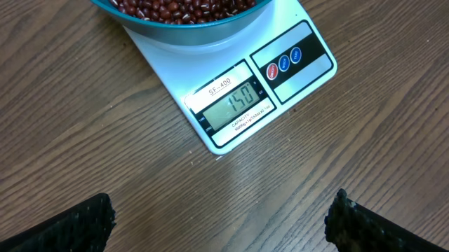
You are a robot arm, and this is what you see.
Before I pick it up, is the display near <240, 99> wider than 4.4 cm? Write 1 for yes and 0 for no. 0
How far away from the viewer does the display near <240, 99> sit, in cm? 21.0 cm
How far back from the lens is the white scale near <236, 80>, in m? 0.209 m
